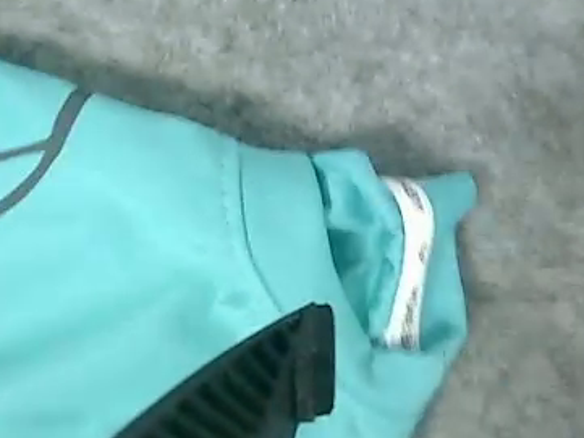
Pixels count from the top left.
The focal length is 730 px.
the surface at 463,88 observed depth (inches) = 7.6
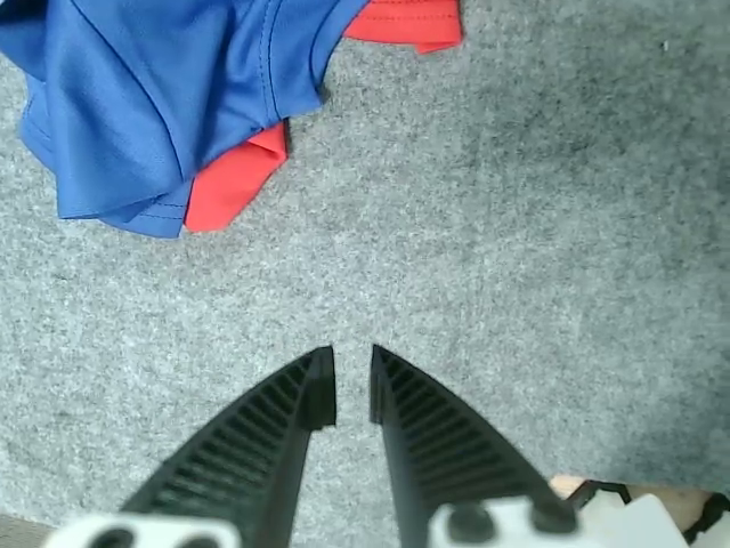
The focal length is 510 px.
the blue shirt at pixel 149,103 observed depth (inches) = 7.8
